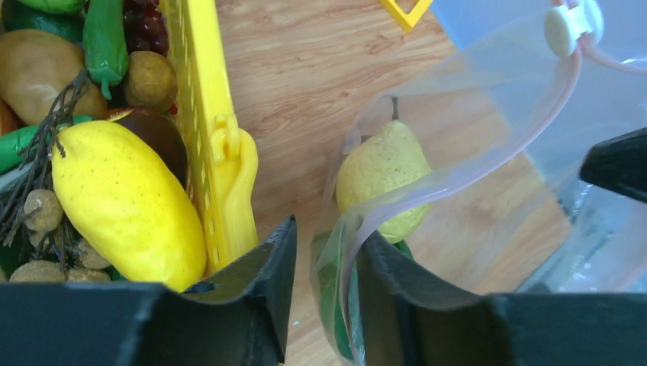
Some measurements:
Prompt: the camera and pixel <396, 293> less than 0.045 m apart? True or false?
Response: False.

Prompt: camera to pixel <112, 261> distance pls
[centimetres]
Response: 18.3 cm.

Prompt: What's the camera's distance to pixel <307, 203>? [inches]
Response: 16.3 in.

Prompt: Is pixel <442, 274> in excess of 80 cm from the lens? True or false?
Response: False.

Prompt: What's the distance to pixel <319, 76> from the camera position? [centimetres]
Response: 47.9 cm.

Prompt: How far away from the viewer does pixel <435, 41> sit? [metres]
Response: 0.585 m.

